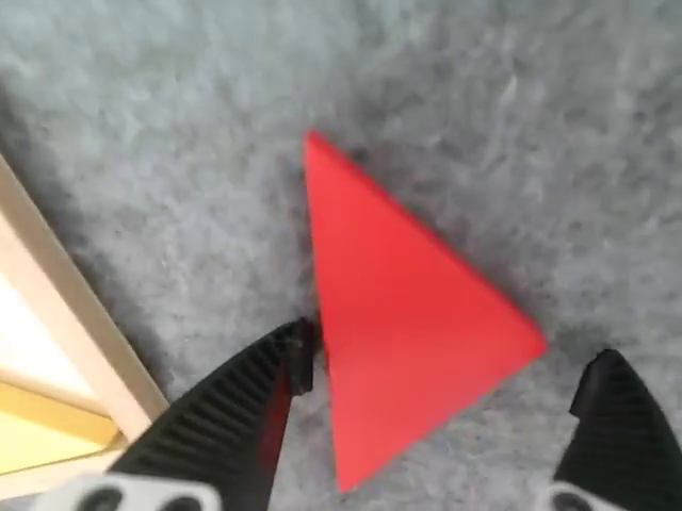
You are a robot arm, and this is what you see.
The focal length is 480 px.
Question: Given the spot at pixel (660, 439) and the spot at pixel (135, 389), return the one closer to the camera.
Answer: spot at pixel (660, 439)

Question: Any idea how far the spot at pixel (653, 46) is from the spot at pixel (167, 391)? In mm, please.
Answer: 132

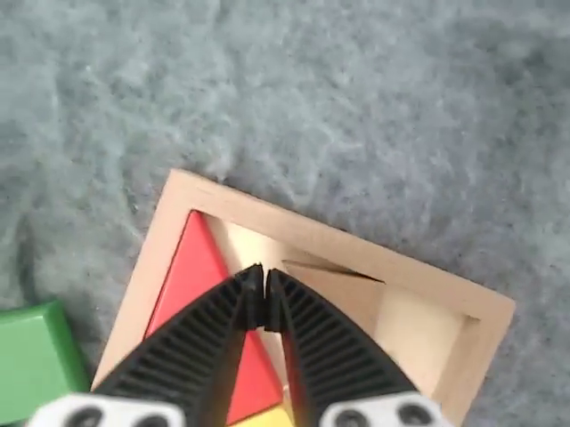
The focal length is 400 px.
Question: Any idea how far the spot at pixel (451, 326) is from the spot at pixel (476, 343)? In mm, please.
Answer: 10

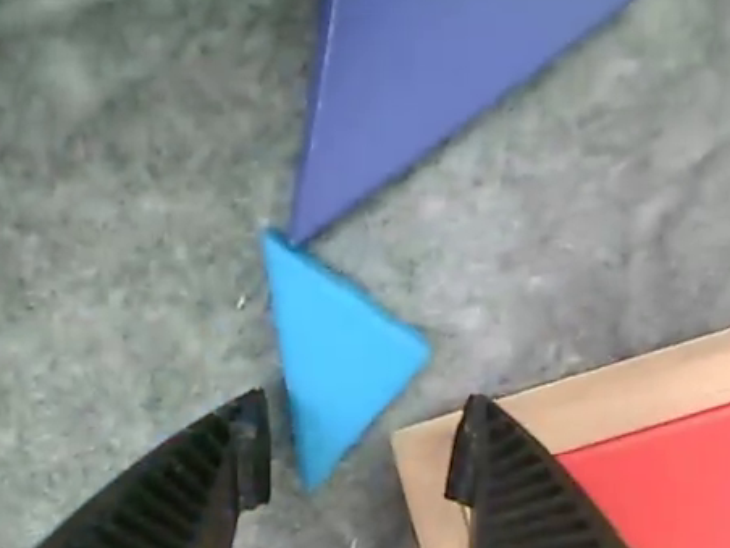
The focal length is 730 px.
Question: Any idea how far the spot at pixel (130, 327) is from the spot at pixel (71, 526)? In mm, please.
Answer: 42

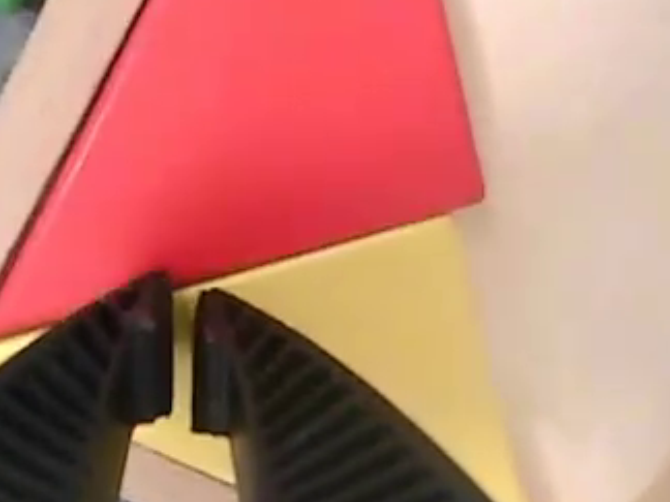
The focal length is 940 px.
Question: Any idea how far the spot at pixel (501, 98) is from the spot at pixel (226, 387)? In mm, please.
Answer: 52

